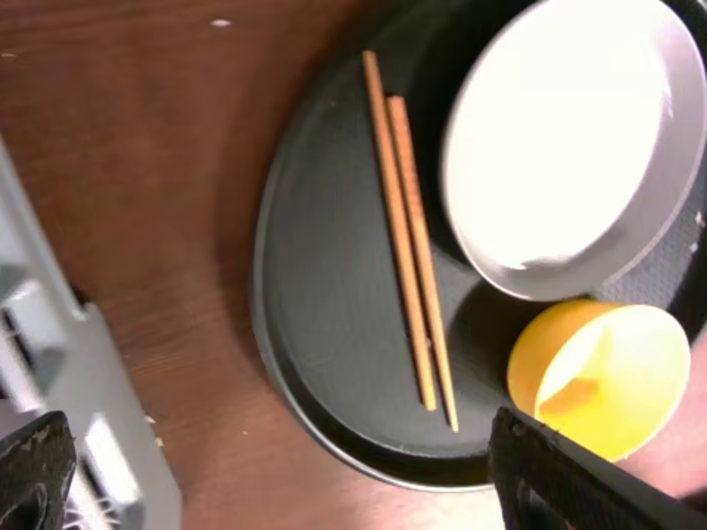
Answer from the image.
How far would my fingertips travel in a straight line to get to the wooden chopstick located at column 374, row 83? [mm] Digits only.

223

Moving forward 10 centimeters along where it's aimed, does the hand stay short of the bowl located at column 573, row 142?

yes

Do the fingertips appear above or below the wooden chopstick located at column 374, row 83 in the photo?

below

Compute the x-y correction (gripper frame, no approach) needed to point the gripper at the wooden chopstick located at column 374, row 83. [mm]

right by 50, up by 47

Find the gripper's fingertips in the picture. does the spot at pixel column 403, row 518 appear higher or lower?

lower

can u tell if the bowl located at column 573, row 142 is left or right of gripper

right

